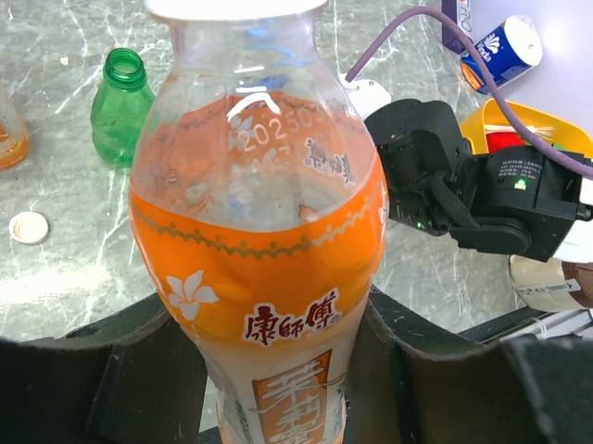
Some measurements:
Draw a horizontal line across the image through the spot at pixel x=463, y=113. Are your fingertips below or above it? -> Below
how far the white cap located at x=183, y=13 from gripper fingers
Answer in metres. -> About 0.106 m
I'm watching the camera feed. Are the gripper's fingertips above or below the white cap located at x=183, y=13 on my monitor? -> Below
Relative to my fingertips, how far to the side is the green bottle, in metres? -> 0.137 m to the left
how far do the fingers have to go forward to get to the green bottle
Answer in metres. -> About 0.185 m
